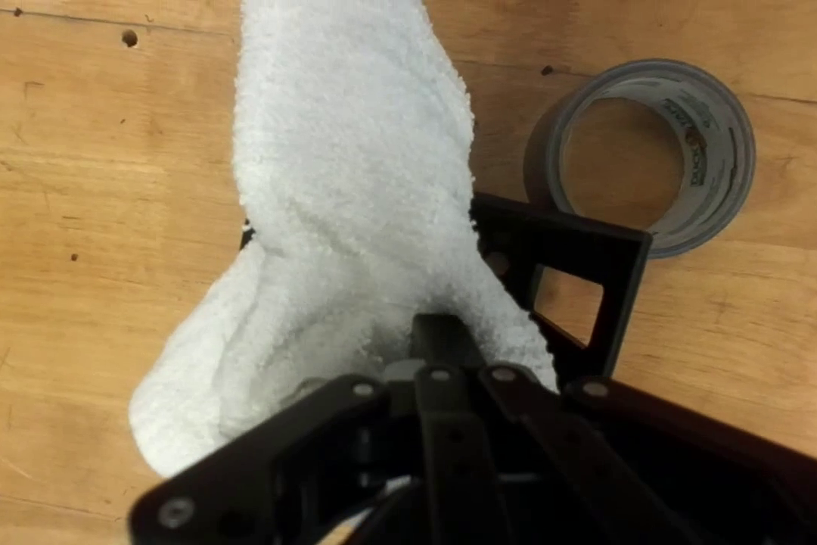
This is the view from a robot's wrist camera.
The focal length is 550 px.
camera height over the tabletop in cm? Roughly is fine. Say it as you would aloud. Thirty-two centimetres.
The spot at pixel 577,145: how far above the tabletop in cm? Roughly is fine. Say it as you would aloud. Zero centimetres.
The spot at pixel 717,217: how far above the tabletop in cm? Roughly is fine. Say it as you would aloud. Five centimetres.
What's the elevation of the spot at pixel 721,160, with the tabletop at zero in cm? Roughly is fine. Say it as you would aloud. Three centimetres.
